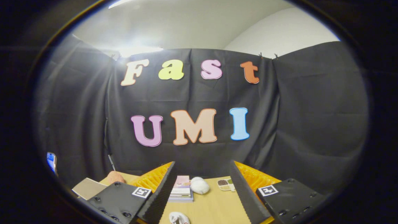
Q: Give me the depth of pixel (266, 108).
A: roughly 97.7 cm
Q: What depth does the camera see pixel (210, 178) at?
A: roughly 88.0 cm
Q: Estimate the real-world distance between pixel (250, 153) and pixel (210, 178).
A: roughly 46.9 cm
Q: Looking at this photo, would you say pixel (212, 160) is nearer to the camera than pixel (211, 57)?
A: yep
Q: Estimate, in the real 3D scene, the distance from pixel (233, 200) to pixel (285, 119).
A: roughly 94.9 cm
Q: How far does the camera sit from pixel (250, 153)?
A: roughly 93.2 cm
Q: I'm trying to figure out if pixel (285, 119) or pixel (233, 200) is closer to the camera. Which?
A: pixel (233, 200)
Q: How distant is pixel (266, 108) from pixel (212, 160)?
A: roughly 76.7 cm
